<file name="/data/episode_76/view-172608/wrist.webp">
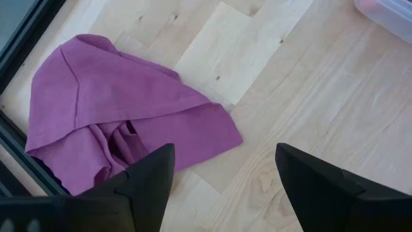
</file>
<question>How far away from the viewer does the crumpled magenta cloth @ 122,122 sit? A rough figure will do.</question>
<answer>Somewhere near 24 cm.</answer>
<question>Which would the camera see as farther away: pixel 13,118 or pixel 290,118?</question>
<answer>Pixel 13,118 is deeper.</answer>
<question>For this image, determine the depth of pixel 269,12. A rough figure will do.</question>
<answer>25 cm.</answer>
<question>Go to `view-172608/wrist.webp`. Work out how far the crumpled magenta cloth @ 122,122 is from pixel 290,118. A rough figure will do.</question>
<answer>My estimate is 19 cm.</answer>
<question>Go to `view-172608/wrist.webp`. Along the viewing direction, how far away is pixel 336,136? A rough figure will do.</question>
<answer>About 22 cm from the camera.</answer>
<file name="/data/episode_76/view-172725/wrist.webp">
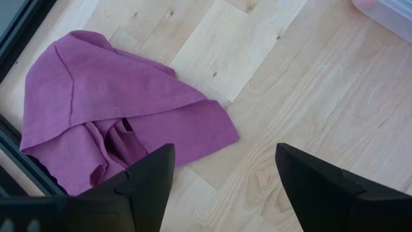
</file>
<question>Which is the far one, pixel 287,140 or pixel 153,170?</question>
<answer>Pixel 287,140 is further away.</answer>
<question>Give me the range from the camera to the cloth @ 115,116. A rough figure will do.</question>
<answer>About 24 cm.</answer>
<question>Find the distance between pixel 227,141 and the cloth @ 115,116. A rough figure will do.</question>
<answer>Close to 13 cm.</answer>
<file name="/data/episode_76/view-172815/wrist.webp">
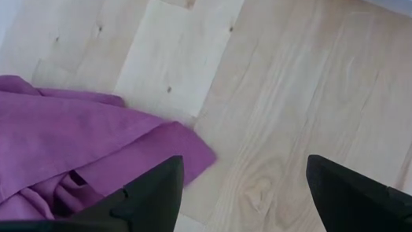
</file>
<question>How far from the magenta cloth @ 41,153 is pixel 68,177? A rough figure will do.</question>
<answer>I get 3 cm.</answer>
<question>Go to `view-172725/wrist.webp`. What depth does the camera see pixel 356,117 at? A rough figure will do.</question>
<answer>Pixel 356,117 sits about 22 cm away.</answer>
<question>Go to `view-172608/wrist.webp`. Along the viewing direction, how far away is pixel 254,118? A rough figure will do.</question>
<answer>24 cm, roughly.</answer>
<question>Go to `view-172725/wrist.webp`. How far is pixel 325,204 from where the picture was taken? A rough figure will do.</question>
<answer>It's 7 cm away.</answer>
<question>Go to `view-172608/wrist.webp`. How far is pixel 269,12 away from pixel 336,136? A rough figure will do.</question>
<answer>Approximately 16 cm.</answer>
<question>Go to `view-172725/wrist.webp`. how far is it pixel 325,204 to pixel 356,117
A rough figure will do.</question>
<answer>19 cm</answer>
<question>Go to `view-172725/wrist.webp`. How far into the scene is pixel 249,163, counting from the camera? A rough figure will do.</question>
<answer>I'd estimate 23 cm.</answer>
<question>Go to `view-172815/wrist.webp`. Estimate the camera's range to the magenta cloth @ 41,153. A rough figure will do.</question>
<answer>24 cm.</answer>
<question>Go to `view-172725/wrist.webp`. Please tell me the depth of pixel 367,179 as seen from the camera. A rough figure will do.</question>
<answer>7 cm from the camera.</answer>
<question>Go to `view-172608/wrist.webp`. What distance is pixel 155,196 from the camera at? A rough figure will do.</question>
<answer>Roughly 8 cm from the viewpoint.</answer>
